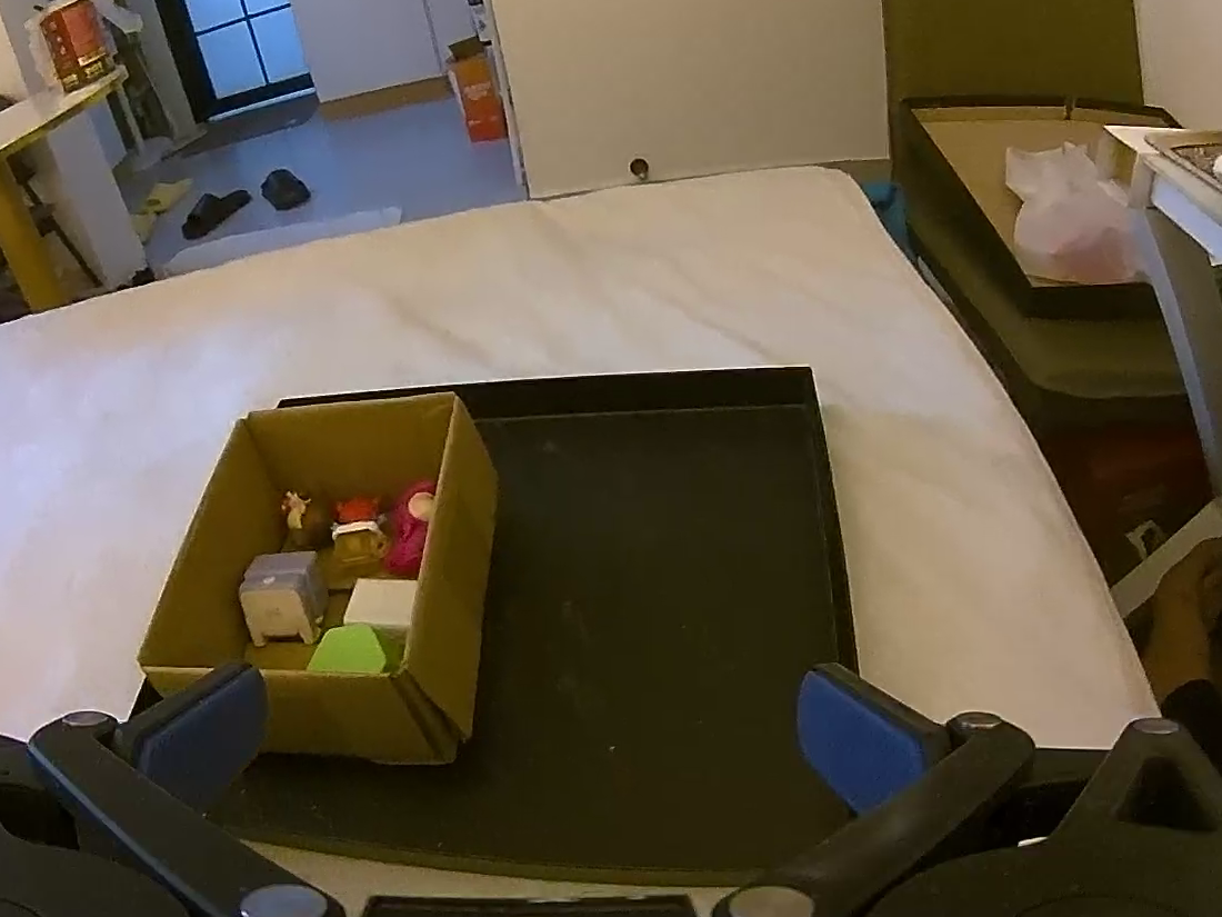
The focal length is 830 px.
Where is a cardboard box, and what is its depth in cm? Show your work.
Position in the image: (337, 450)
Edge pixels: (178, 554), (486, 586)
Size in pixels = √((486 - 178)² + (586 - 554)²) = 310 px
Physical size ≈ 17.7 cm
Distance = focal length × physical size / size in pixels = 830 × 17.7 / 310 = 47.4 cm
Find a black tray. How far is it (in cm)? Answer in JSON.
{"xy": [670, 560], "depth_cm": 49.4}
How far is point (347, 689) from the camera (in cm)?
35.6
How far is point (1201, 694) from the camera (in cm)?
47.8
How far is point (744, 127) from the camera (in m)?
1.716
